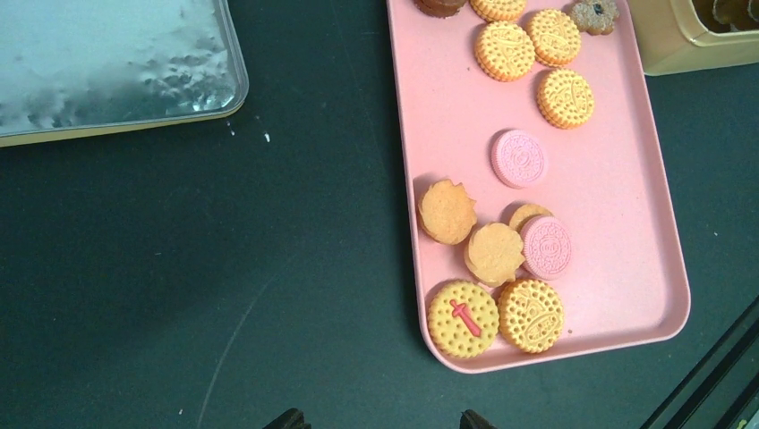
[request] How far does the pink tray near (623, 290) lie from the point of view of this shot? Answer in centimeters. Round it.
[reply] Around 29 cm.
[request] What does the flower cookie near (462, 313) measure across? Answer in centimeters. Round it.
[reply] Around 5 cm.
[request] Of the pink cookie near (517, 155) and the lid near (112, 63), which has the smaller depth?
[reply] The lid.
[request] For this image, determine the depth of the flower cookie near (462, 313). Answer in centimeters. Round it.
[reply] Around 25 cm.
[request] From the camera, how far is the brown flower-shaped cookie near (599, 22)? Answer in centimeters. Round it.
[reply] Around 32 cm.
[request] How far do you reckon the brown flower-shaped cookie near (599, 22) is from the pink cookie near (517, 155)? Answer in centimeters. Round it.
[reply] Around 15 cm.
